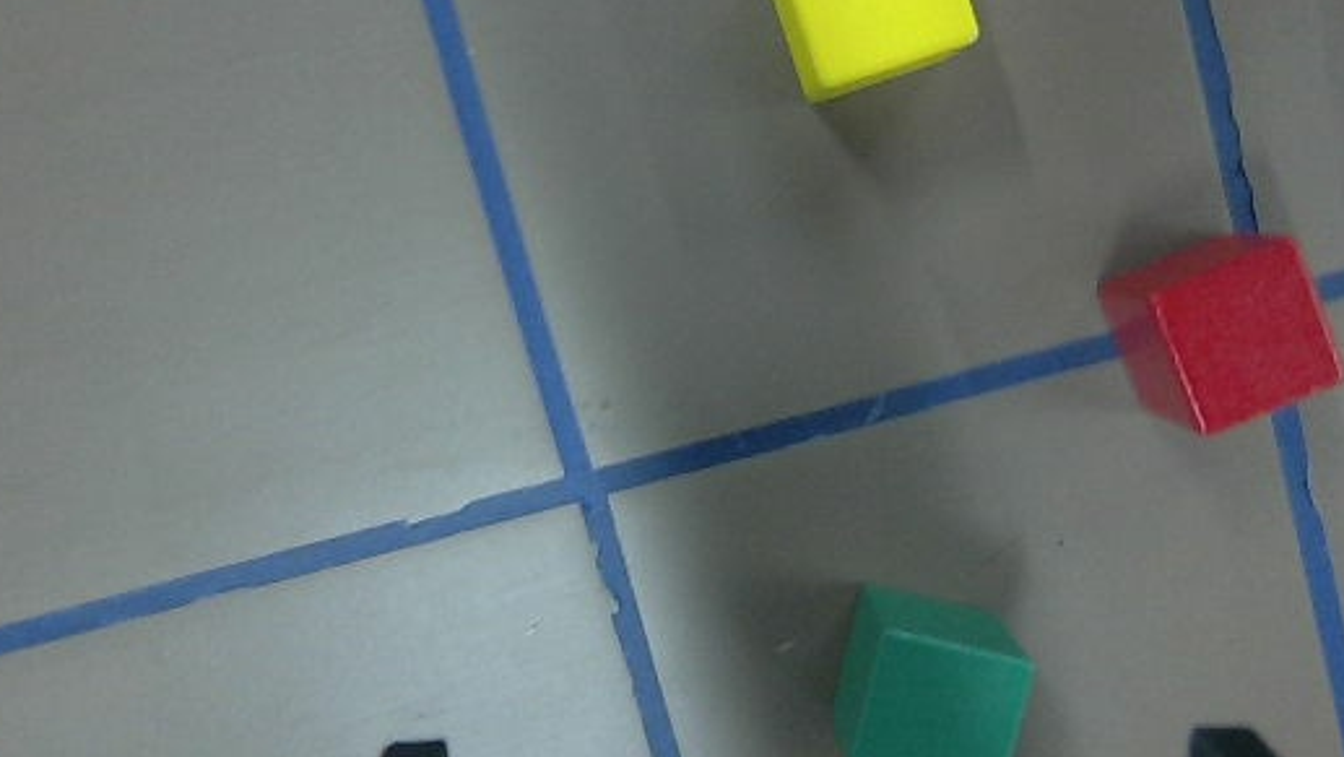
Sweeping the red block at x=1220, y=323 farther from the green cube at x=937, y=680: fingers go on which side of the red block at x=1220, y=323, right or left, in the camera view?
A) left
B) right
A) left
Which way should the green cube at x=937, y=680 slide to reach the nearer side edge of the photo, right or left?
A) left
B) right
B) right
